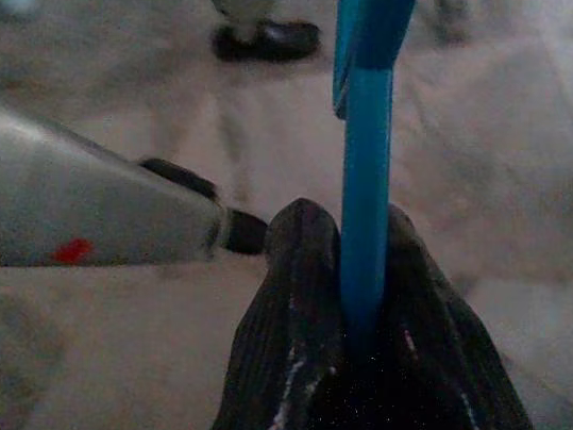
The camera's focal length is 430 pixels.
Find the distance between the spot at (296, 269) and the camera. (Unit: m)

It's about 0.069 m away.

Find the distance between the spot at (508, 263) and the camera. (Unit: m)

It's about 0.702 m away.

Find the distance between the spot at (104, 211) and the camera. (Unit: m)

It's about 0.248 m away.

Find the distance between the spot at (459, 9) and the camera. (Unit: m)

It's about 0.716 m away.

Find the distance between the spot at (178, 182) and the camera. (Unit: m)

It's about 0.378 m away.

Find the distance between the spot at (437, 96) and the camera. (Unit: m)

It's about 0.713 m away.

